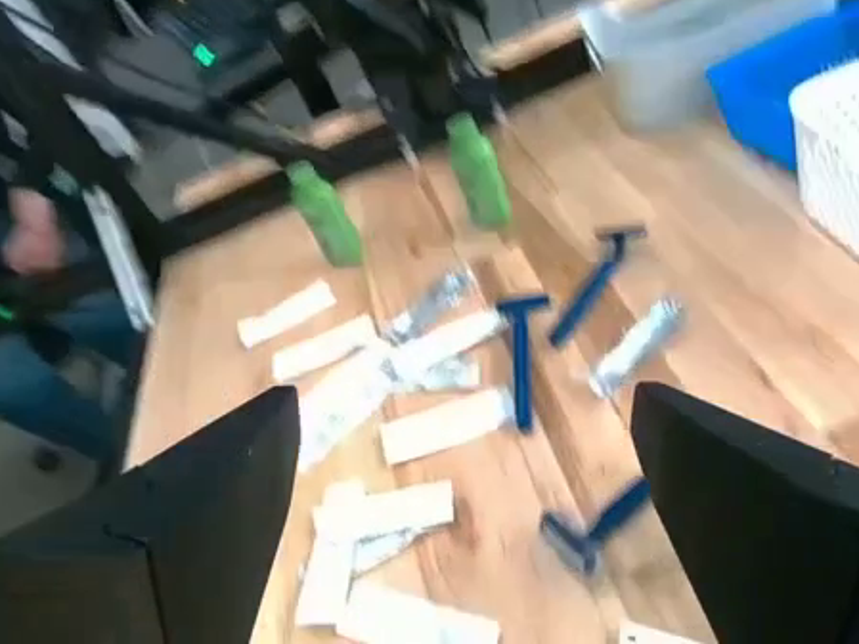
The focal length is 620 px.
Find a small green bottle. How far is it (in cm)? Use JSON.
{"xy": [314, 195], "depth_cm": 53.6}
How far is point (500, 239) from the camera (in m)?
0.531
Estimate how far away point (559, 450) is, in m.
0.372
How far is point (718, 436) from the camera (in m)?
0.082
